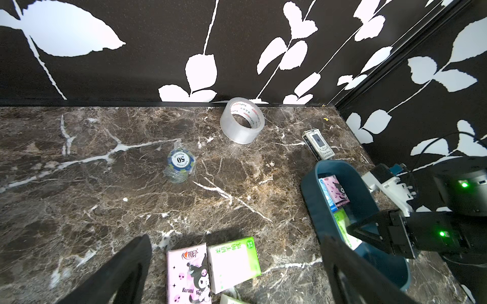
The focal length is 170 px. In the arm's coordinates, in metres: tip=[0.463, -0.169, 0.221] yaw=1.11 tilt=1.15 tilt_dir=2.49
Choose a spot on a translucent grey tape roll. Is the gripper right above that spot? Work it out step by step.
Translucent grey tape roll: at (241, 107)
Going straight down, the gripper lands at: (186, 267)
Gap right in the picture ~ 0.076 m
Gap up in the picture ~ 0.316 m
Picture right, in the arm's axes = (cos(yaw), sin(yaw)) = (cos(1.11), sin(1.11)) = (0.445, 0.896)
Picture up, in the arm's axes = (-sin(yaw), cos(yaw)) = (-0.896, 0.445)
Move = gap right * picture right + gap up * picture up = 0.076 * (0.445, 0.896) + 0.316 * (-0.896, 0.445) = (-0.249, 0.209) m
New position = tip + move = (0.463, -0.169) + (-0.249, 0.209) = (0.214, 0.040) m
Distance to move = sqrt((-0.249)**2 + 0.209**2) = 0.325 m
Lined up (within 0.02 m)? 0.325 >= 0.02, so no
